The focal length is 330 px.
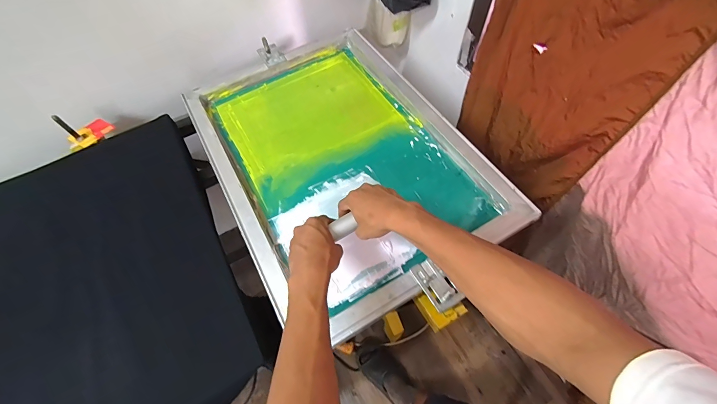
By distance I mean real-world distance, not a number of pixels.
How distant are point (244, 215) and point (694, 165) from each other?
719mm

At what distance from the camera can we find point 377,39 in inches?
41.60

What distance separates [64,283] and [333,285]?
0.483 m

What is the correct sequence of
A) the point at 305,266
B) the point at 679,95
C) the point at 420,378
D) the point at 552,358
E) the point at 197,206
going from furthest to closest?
the point at 420,378
the point at 197,206
the point at 679,95
the point at 305,266
the point at 552,358

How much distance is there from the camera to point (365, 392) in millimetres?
1205

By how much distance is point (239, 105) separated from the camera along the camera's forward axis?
78.0 centimetres

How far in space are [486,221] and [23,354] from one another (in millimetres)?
776

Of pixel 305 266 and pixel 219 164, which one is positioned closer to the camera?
pixel 305 266

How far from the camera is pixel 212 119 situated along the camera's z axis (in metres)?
0.759

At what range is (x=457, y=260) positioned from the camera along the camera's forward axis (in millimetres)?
358

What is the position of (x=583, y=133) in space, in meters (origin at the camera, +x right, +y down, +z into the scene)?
(0.442, -0.134, 0.646)

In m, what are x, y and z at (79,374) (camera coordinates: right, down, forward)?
(-0.416, 0.257, 0.491)

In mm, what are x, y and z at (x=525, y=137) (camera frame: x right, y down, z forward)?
(411, -159, 806)

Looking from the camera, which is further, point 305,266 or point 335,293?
point 335,293

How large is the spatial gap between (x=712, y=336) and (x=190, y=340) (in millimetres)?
860

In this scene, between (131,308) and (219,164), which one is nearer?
(131,308)

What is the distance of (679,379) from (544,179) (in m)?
0.659

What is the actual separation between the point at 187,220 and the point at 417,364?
1.019m

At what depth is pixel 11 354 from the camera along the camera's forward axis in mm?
505

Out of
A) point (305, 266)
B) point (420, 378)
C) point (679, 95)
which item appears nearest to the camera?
point (305, 266)

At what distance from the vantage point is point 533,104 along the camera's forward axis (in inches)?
30.11

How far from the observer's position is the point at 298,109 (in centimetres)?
76.8

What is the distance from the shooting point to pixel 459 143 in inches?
25.75
